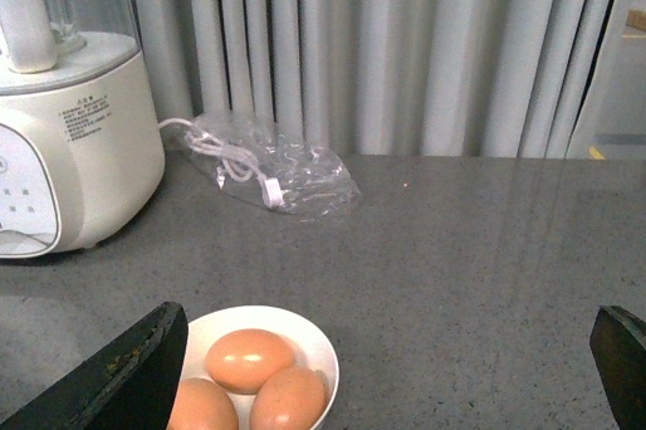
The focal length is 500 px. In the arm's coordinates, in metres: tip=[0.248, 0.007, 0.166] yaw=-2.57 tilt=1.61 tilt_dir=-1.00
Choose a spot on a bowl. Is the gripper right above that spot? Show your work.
Bowl: at (245, 401)
Spot straight below the gripper: below the picture
Offset right in the picture ≈ -0.074 m
Offset up in the picture ≈ 0.150 m
Picture right, in the arm's axes = (cos(yaw), sin(yaw)) = (cos(-2.57), sin(-2.57)) = (-0.841, -0.541)
Picture up, in the arm's axes = (-sin(yaw), cos(yaw)) = (0.541, -0.841)
Move = offset right × picture right + offset up × picture up = -0.074 × (-0.841, -0.541) + 0.150 × (0.541, -0.841) = (0.143, -0.086) m
Target = tip + move = (0.248, 0.007) + (0.143, -0.086) = (0.391, -0.079) m
Distance to move = √(0.143² + (-0.086)²) = 0.167 m
Lined up (within 0.02 m)? 0.167 ≥ 0.02, so no
